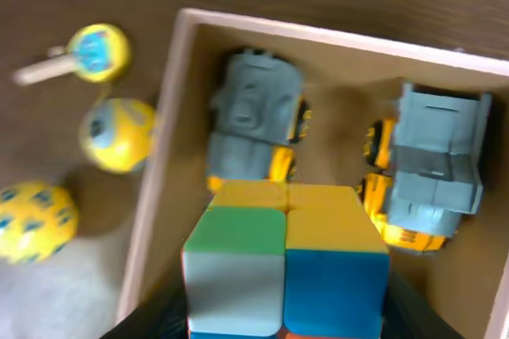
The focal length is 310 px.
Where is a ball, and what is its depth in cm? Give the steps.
Position in the image: (28, 221)
Edge pixels: (8, 187), (44, 258)
Apparent span = √((44 - 8)² + (258 - 187)²) = 80 px
Real span ≈ 6.3 cm
Distance = focal length · real span / apparent span = 310 · 6.3 / 80 = 24.4 cm
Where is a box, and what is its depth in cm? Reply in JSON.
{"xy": [355, 66], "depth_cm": 18.0}
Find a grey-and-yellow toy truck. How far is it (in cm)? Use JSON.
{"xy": [258, 104], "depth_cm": 18.6}
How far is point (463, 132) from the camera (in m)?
0.17
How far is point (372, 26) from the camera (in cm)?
24.2
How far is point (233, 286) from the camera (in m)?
0.07
